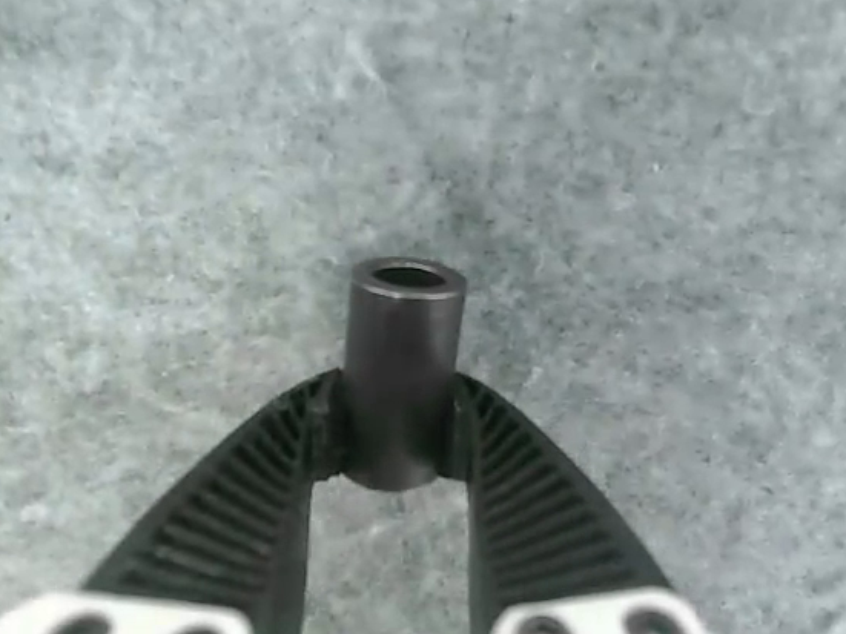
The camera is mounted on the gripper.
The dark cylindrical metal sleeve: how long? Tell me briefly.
Measured along its longest side, the dark cylindrical metal sleeve is about 4cm.

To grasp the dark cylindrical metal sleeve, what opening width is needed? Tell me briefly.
The physical width of the dark cylindrical metal sleeve comes out to 2cm.

